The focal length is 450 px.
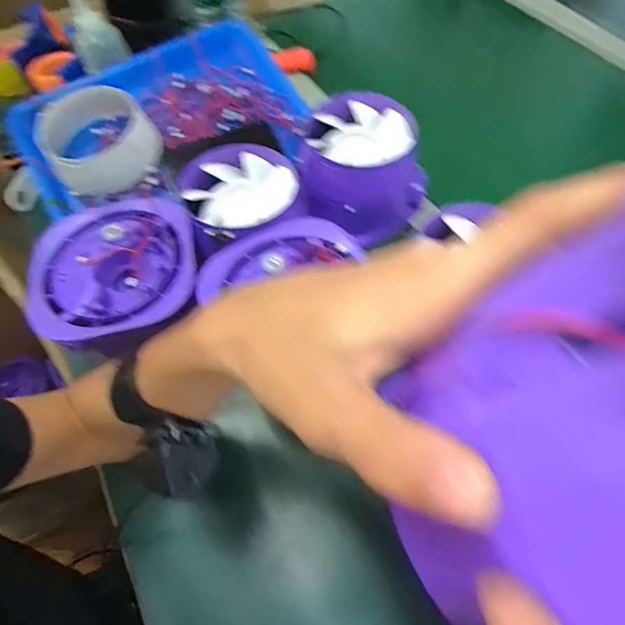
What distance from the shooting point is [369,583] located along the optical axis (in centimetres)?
51.7

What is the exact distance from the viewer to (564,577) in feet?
0.309

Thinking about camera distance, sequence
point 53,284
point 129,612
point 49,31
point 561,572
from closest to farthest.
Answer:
point 561,572
point 53,284
point 129,612
point 49,31

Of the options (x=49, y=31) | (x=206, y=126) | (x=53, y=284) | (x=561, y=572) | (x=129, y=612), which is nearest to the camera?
(x=561, y=572)

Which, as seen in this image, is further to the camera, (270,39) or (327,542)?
(270,39)

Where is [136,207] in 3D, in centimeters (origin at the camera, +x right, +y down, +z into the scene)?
(-16.9, -10.0, 43.7)

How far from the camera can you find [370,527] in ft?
1.720

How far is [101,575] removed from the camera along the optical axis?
19.07 inches

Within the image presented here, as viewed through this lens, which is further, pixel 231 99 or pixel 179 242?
pixel 231 99

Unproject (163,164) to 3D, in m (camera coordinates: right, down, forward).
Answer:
(-0.193, -0.192, 0.589)

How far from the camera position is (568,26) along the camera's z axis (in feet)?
2.688

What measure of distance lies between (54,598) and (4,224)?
0.526 meters

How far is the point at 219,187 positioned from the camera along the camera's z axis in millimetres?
469

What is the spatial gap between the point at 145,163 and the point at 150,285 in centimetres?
21.7

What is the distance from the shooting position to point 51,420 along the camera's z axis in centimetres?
31.7

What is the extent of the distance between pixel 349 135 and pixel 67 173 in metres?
0.322

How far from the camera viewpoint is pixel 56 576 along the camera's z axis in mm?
470

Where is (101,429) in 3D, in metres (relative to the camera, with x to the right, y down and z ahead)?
(-0.151, 0.084, 0.326)

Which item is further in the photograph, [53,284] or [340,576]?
[340,576]

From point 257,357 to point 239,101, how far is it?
534 mm

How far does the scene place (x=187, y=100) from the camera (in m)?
0.613

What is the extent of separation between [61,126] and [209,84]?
0.195m

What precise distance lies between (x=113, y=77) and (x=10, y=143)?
0.530 ft
